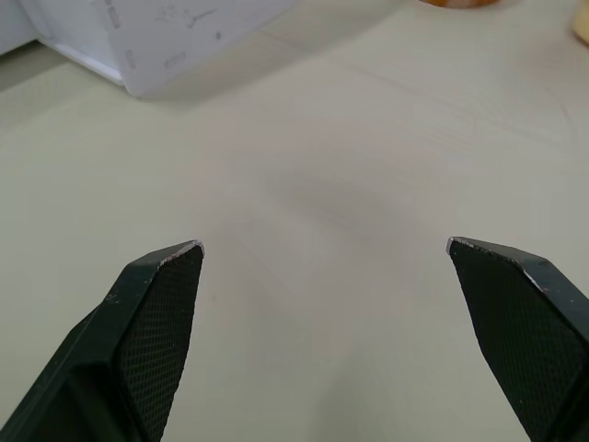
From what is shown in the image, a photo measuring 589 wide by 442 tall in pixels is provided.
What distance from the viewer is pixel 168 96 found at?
255mm

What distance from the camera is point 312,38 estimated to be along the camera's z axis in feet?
0.987

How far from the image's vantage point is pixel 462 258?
96mm

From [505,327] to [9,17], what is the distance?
0.378 meters

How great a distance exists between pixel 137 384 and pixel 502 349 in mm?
73

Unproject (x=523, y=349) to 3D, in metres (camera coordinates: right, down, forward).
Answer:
(0.044, 0.026, 0.070)

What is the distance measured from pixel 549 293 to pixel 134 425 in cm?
7.7

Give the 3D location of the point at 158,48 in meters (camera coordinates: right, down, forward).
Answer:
(-0.099, -0.120, 0.252)

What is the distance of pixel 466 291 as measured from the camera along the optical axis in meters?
0.094

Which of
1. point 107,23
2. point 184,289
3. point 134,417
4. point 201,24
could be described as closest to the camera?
point 134,417

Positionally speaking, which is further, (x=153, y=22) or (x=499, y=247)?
(x=153, y=22)

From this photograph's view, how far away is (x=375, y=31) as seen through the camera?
0.996ft

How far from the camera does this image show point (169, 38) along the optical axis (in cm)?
25.5

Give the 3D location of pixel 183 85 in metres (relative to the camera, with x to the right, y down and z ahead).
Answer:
(-0.085, -0.098, 0.264)

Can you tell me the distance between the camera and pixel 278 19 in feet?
1.064

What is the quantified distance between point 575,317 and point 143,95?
27.4 centimetres

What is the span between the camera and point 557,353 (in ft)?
0.201

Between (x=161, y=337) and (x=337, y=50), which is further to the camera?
(x=337, y=50)

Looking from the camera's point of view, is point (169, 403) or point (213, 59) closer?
point (169, 403)

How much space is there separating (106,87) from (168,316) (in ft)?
0.824

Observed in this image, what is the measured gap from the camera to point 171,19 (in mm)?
249

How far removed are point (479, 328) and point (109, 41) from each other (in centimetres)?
25.4

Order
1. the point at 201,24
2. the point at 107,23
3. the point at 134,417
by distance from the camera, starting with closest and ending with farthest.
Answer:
the point at 134,417 < the point at 107,23 < the point at 201,24
